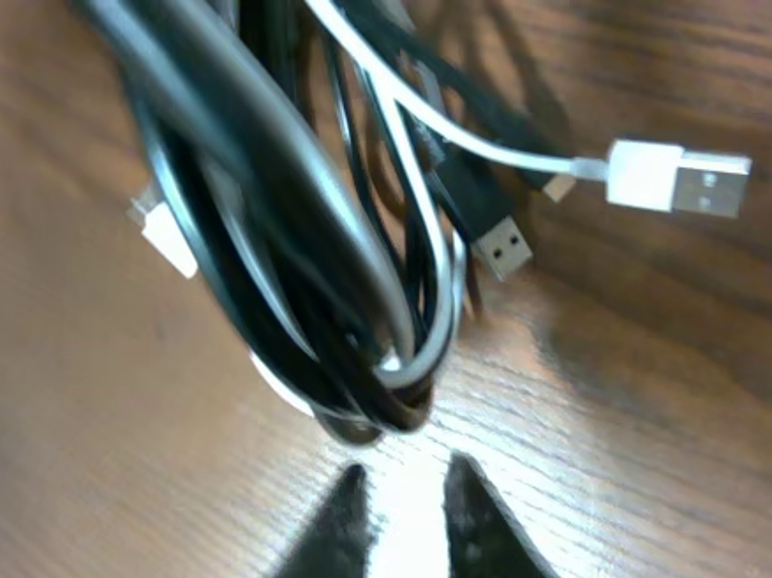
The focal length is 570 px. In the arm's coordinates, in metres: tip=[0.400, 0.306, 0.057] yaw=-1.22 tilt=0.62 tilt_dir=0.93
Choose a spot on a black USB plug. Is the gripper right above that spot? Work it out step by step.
Black USB plug: at (473, 196)
Spot straight below the gripper: (481, 461)
Error right in the image ≈ 0.003 m
Error up in the image ≈ 0.066 m
Image right, in the arm's axes = (cos(yaw), sin(yaw)) = (cos(-1.22), sin(-1.22)) = (0.344, -0.939)
Image up, in the arm's axes = (-sin(yaw), cos(yaw)) = (0.939, 0.344)
Move = error right × image right + error up × image up = 0.003 × (0.344, -0.939) + 0.066 × (0.939, 0.344) = (0.063, 0.020) m
Goal = tip + move = (0.400, 0.306) + (0.063, 0.020) = (0.463, 0.326) m
Distance to move = √(0.063² + 0.020²) = 0.066 m
Lined up (within 0.02 m)? 0.066 ≥ 0.02, so no
